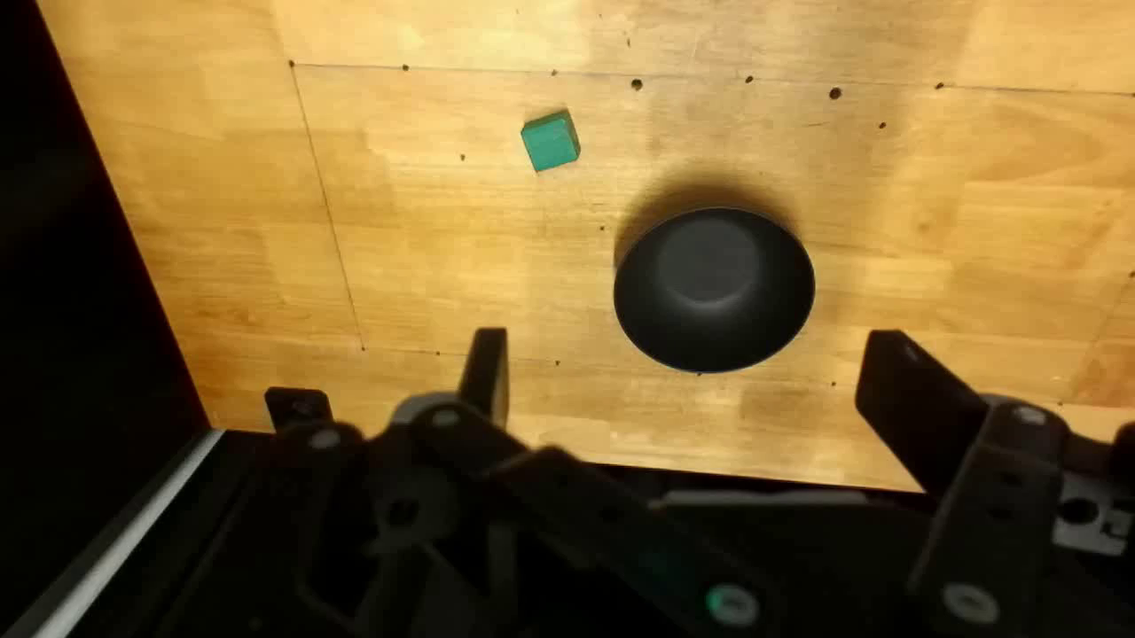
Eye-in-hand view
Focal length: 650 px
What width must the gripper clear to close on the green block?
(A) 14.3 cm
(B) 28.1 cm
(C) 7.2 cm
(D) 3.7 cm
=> D
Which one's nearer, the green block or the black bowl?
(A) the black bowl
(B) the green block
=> B
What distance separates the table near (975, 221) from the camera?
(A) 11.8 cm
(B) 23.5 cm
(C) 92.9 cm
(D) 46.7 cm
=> D
